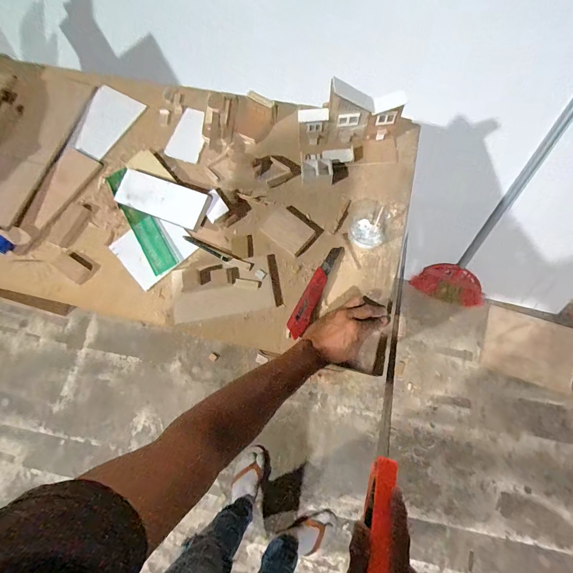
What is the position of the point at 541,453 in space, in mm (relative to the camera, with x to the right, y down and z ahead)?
(923, 605, 1164)

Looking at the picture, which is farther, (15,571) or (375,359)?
(375,359)

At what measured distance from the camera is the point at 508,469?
1161 mm

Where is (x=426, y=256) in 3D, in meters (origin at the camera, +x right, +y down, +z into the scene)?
(0.539, -0.115, 1.241)

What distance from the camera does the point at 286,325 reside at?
0.556 metres

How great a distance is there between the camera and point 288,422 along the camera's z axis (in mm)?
1226

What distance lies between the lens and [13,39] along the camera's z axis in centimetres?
85.3

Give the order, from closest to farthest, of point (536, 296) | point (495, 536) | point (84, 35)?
point (84, 35) → point (495, 536) → point (536, 296)

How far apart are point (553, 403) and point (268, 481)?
1.085 m

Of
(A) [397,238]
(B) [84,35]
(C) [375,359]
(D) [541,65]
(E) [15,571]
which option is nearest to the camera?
(E) [15,571]

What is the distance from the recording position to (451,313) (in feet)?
4.249

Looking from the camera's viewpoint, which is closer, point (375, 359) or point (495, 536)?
point (375, 359)

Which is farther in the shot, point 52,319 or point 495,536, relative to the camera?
point 52,319

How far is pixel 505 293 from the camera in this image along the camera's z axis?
126.9 cm

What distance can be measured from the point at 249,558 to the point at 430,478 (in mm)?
687

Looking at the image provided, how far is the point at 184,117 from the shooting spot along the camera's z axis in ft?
2.180

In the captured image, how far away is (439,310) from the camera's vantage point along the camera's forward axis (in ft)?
4.286

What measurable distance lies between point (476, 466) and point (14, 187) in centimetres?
154.9

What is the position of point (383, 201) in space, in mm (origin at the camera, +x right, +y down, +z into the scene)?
(190, -166, 628)

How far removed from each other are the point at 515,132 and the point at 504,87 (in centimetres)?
12.6

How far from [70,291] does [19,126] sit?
1.151ft

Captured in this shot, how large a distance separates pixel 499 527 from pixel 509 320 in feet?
2.354

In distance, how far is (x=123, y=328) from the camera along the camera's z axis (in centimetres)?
127.8
